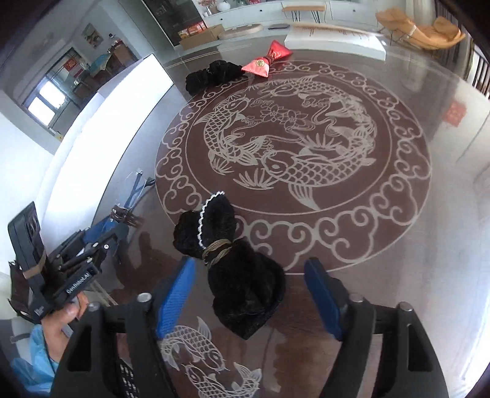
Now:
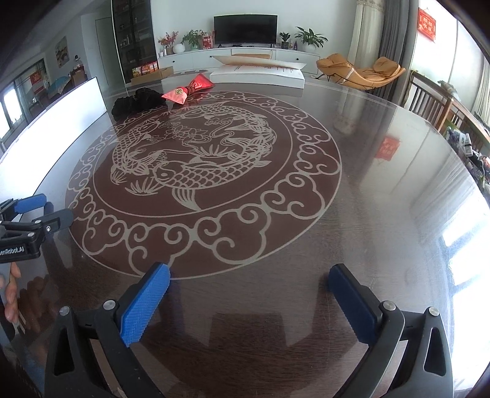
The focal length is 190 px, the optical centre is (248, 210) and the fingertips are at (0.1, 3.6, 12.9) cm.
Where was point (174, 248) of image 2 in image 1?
[298, 246]
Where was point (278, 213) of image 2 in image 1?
[383, 218]
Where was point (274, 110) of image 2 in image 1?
[366, 90]
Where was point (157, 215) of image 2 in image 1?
[277, 213]
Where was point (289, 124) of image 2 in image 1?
[384, 112]
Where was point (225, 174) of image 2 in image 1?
[338, 172]
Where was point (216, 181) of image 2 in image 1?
[331, 179]
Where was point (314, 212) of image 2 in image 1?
[409, 218]
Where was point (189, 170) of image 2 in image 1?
[302, 163]
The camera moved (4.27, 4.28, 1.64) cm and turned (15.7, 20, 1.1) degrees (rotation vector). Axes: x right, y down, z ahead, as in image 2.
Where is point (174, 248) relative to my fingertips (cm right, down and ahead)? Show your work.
Match in image 1: (298, 246)
Lens distortion: too large to triangulate
Depth by eye: about 12.5 cm
Right of the camera: about -5.2 cm
Down from the camera: about 2.7 cm
Offset = (right, down, depth) - fingertips = (-5.2, 2.7, 12.5) - (0.1, 3.6, 12.9) = (-5.3, -0.9, -0.4) cm
Between the fingers? no
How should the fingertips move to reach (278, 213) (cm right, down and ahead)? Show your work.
Match in image 1: (383, 218)
Lens distortion: significant, but it mostly cancels in the depth
Without the rotation = (383, 218) rotated by (-15.7, -20, -1.1) degrees = (304, 265)
Parallax in y = 265 - 213 = 52 px
Pixels from centre = 265 - 210 = 55 px
Depth = (focal length * move down - pixels from centre * move ahead) / parallax = (190 * 4.28 - 55 * 1.64) / 52 = (813.2 - 90.2) / 52 = 723 / 52 = 13.9 cm
Right of the camera = (x - centre x) * depth / focal length = (278 - 248) * 13.9 / 190 = 2.2 cm
Down from the camera = (y - centre y) * depth / focal length = (213 - 210) * 13.9 / 190 = 0.2 cm
Offset = (right, down, depth) - fingertips = (2.2, 0.2, 13.9) - (0.1, 3.6, 12.9) = (2.1, -3.4, 1.0) cm
Between the fingers? no
